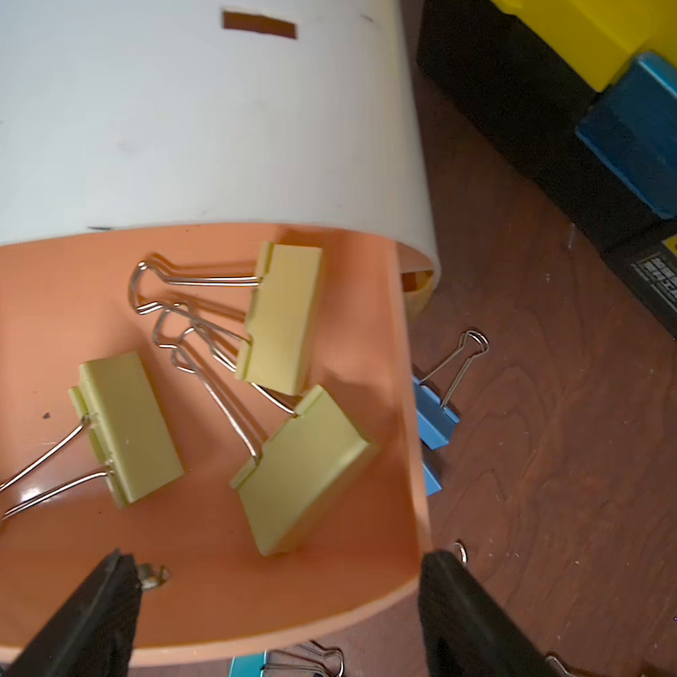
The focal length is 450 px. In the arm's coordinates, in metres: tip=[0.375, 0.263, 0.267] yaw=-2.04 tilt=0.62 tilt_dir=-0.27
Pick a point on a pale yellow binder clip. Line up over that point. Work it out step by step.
Pale yellow binder clip: at (271, 362)
Spot straight below the gripper: (307, 514)
Offset right in the picture ≈ -0.014 m
Offset up in the picture ≈ 0.047 m
Picture right, in the arm's axes = (cos(yaw), sin(yaw)) = (cos(-2.04), sin(-2.04)) = (-0.452, -0.892)
Picture up, in the arm's axes = (-sin(yaw), cos(yaw)) = (0.892, -0.452)
Move = offset right × picture right + offset up × picture up = -0.014 × (-0.452, -0.892) + 0.047 × (0.892, -0.452) = (0.048, -0.009) m
Goal = tip + move = (0.375, 0.263) + (0.048, -0.009) = (0.423, 0.254) m
Length of the move = √(0.048² + (-0.009)²) = 0.049 m
Lined up already (within 0.02 m)? 0.049 ≥ 0.02, so no
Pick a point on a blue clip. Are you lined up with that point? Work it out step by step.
Blue clip: at (437, 419)
Spot straight below the gripper: (307, 514)
Offset right in the picture ≈ 0.078 m
Offset up in the picture ≈ 0.021 m
Picture right, in the arm's axes = (cos(yaw), sin(yaw)) = (cos(-2.04), sin(-2.04)) = (-0.452, -0.892)
Picture up, in the arm's axes = (-sin(yaw), cos(yaw)) = (0.892, -0.452)
Move = offset right × picture right + offset up × picture up = 0.078 × (-0.452, -0.892) + 0.021 × (0.892, -0.452) = (-0.017, -0.079) m
Goal = tip + move = (0.375, 0.263) + (-0.017, -0.079) = (0.358, 0.184) m
Length of the move = √((-0.017)² + (-0.079)²) = 0.081 m
Lined up (within 0.02 m)? 0.081 ≥ 0.02, so no
